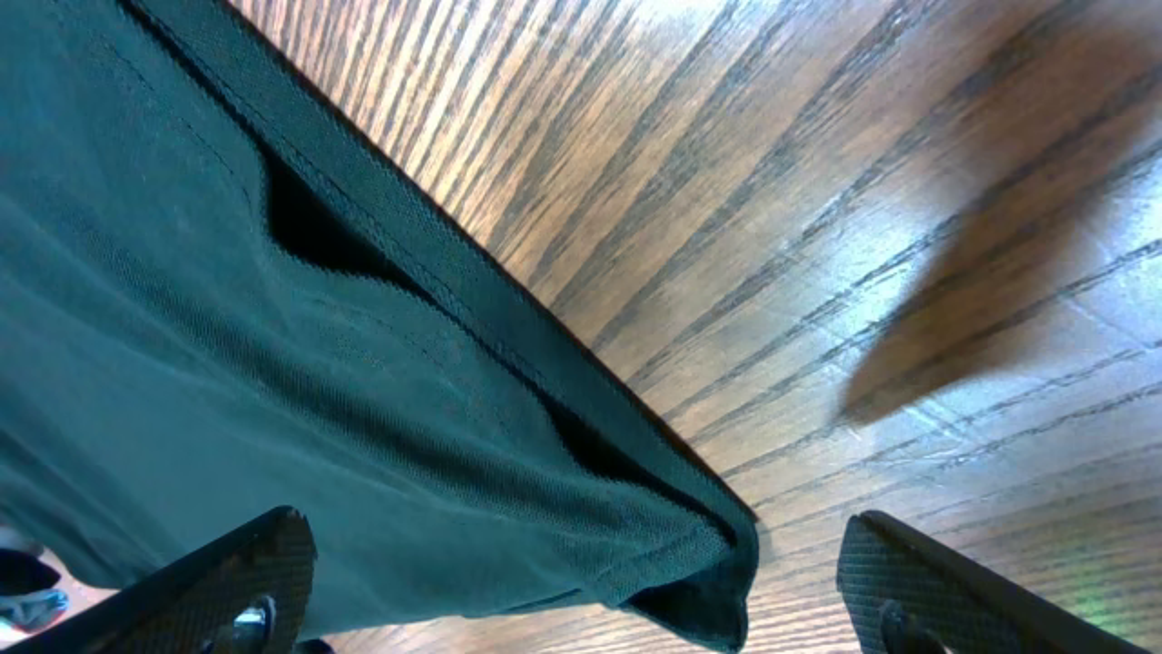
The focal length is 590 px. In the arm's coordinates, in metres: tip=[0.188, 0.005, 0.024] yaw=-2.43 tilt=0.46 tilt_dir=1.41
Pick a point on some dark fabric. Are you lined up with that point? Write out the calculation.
Dark fabric: at (276, 351)
Going straight down, the gripper lands at: (639, 387)
Offset right in the picture ~ -0.100 m
Offset up in the picture ~ -0.023 m (measured in the arm's xy plane; from this camera angle, the point appears above the landing spot)
Picture right, in the arm's axes = (cos(yaw), sin(yaw)) = (cos(-2.43), sin(-2.43)) = (-0.757, -0.653)
Picture up, in the arm's axes = (-sin(yaw), cos(yaw)) = (0.653, -0.757)
Move = offset right * picture right + offset up * picture up = -0.100 * (-0.757, -0.653) + (-0.023) * (0.653, -0.757) = (0.061, 0.083) m
Target = tip + move = (0.188, 0.005) + (0.061, 0.083) = (0.249, 0.088) m
Length of the move = sqrt(0.061**2 + 0.083**2) = 0.103 m
Lined up (within 0.02 m)? 0.103 >= 0.02, so no
